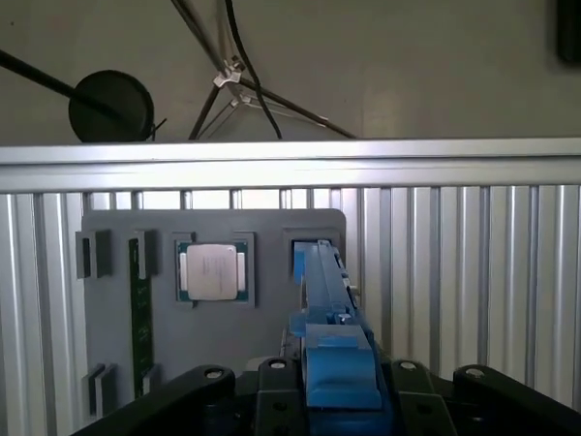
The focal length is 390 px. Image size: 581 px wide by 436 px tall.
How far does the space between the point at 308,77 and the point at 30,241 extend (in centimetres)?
94.0

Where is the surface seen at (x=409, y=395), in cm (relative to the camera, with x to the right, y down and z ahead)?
(2.8, 4.3, 9.1)

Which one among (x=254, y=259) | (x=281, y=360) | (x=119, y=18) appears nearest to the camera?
(x=281, y=360)

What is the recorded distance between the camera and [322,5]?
1.104 meters

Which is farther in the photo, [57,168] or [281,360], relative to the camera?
[57,168]

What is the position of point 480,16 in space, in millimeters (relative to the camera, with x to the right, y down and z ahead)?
(557, -588, 1110)

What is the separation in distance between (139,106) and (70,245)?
0.851m

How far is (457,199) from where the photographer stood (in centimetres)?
31.2

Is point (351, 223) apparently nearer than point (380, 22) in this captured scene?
Yes

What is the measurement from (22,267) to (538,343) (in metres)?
0.427

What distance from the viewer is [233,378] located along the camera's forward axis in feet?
0.351

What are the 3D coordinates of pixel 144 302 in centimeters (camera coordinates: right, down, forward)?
(-11.2, 6.5, 29.5)

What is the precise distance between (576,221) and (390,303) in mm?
169

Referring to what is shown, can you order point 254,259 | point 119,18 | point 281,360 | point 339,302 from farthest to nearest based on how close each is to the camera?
point 119,18, point 254,259, point 339,302, point 281,360

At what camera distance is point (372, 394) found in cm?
9.6

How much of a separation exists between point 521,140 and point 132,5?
3.785 feet

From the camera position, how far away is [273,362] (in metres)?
0.112

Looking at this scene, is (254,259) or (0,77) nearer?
(254,259)

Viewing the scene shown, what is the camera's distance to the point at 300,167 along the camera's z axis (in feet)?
1.014

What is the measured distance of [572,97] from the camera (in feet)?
3.641

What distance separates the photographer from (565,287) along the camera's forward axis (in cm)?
31.1

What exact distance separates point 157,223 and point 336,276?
0.176 m

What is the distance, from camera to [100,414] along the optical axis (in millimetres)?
280
